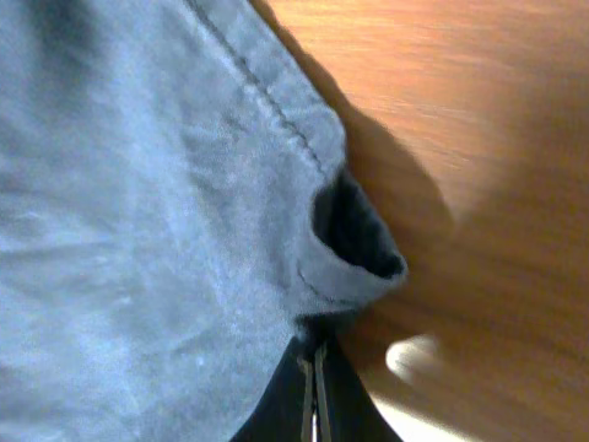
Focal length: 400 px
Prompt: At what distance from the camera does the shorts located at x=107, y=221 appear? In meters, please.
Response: It's 0.149 meters away.

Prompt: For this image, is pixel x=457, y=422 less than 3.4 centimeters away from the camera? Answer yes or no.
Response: No

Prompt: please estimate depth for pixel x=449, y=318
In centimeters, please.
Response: 8.2 centimeters or so.

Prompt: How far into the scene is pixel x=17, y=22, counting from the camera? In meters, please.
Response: Approximately 0.151 meters.

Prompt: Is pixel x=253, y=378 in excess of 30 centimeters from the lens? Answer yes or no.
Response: No

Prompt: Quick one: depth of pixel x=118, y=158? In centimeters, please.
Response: I'd estimate 14.0 centimeters.

